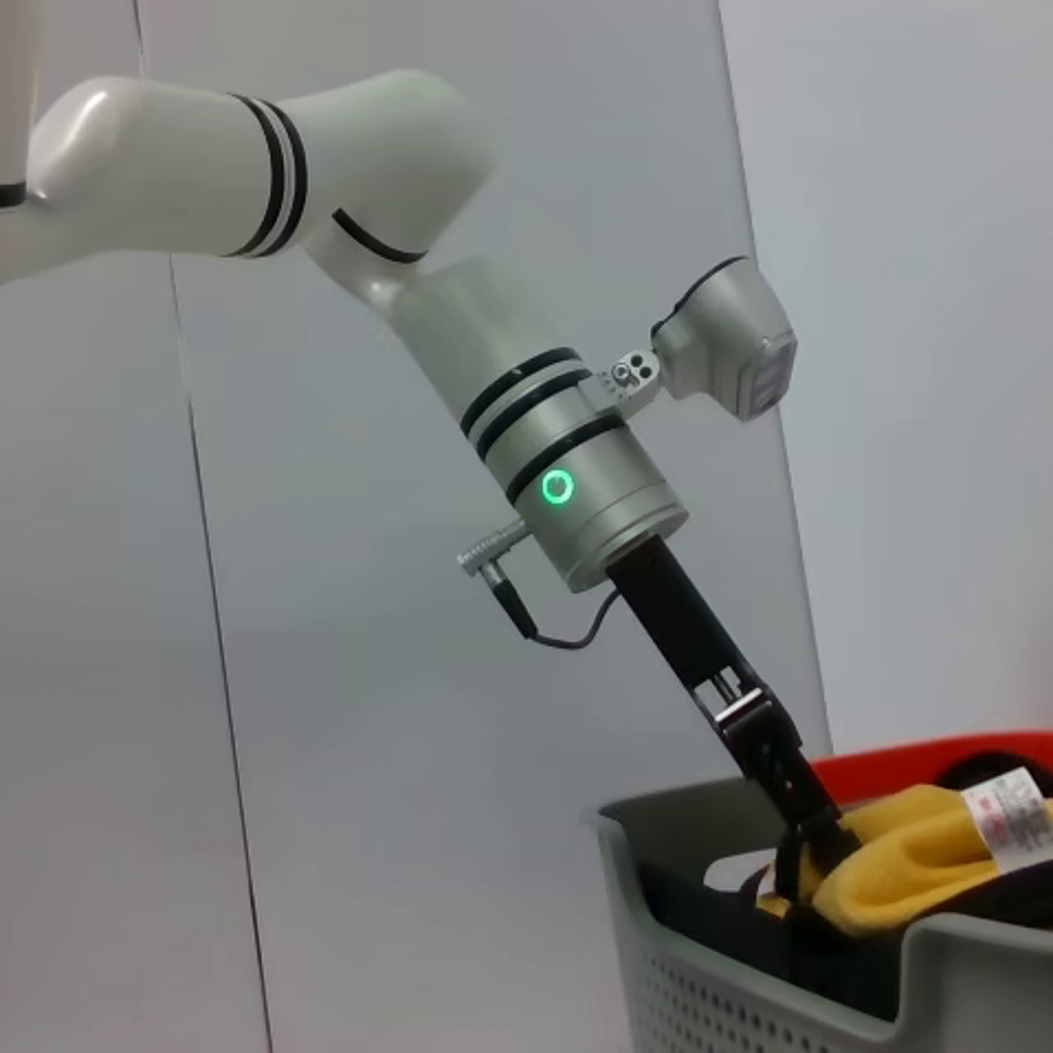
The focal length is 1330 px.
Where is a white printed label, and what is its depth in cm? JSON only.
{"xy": [1012, 818], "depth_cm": 45.4}
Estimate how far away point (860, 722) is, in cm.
87.4
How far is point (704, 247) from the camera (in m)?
0.915
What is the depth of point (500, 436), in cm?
54.4
